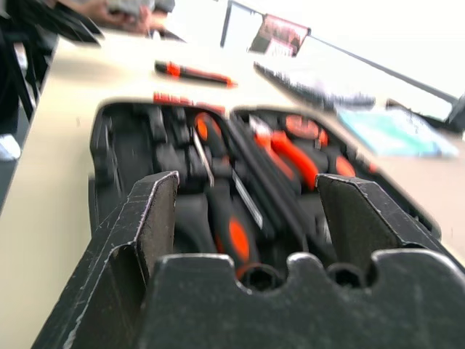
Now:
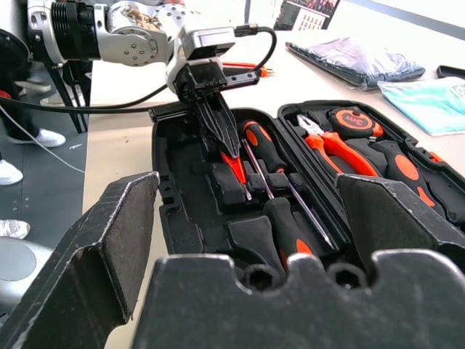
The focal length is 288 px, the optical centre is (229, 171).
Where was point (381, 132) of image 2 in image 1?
[326, 139]
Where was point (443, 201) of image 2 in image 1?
hidden
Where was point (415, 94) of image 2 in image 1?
[366, 119]
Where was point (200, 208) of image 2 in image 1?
hidden
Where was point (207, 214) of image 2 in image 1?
hidden
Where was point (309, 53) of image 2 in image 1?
[274, 75]
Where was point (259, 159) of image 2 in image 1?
[206, 148]
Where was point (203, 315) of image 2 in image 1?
on the gripper
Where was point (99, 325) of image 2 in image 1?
on the gripper
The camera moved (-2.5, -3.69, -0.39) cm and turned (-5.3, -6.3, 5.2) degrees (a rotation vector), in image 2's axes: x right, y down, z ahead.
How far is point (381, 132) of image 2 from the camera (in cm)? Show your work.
Match in image 1: (326, 139)
Lens distortion: small
Corrected for the turn = (326, 139) rotated by (5.3, 6.3, -5.2) degrees = (360, 99)
Disparity in y = 99 − 132 = -33 px
Pixels from centre = 99 − 171 = -72 px
Depth = (focal length × move down − pixels from centre × move ahead) / disparity = (288 × (-3.69) − (-72) × (-0.39)) / (-33) = (-1062.72 − 28.08) / (-33) = -1090.8 / (-33) = 33.1 cm
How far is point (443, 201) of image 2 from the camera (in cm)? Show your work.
Match in image 1: hidden, so can't triangulate
Depth by eye ≈ 26.9 cm
